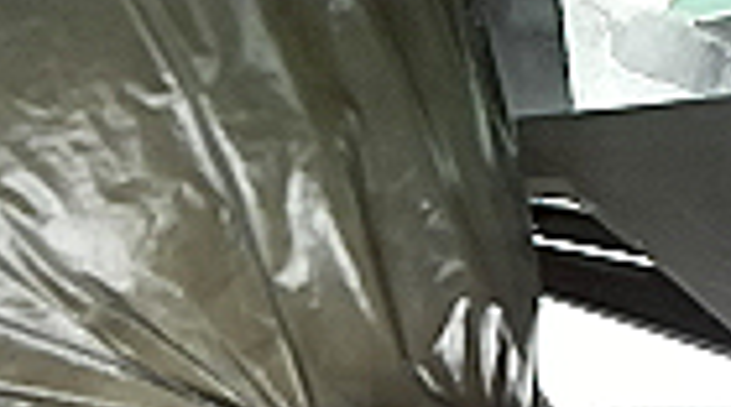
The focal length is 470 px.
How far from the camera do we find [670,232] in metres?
0.131

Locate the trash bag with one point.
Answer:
(206, 195)

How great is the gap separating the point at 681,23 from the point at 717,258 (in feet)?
4.222

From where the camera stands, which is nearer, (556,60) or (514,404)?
(514,404)

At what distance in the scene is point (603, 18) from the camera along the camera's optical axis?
1026 mm

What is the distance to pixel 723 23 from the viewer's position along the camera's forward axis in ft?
3.773

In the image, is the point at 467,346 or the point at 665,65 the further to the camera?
the point at 665,65

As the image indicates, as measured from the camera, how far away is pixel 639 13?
3.523 feet

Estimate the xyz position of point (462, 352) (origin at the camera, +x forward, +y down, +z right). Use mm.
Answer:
(137, 43, 28)

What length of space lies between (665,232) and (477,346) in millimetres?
60

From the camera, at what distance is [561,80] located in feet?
2.013

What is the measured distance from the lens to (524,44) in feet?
1.917

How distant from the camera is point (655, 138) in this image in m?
0.132

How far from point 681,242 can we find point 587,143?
0.123 ft

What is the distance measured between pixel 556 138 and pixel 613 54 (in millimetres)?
1061

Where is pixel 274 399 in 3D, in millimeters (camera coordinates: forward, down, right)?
(138, 58, -27)

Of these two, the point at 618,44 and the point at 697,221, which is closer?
the point at 697,221

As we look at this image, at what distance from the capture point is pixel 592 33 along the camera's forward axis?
101.6 cm
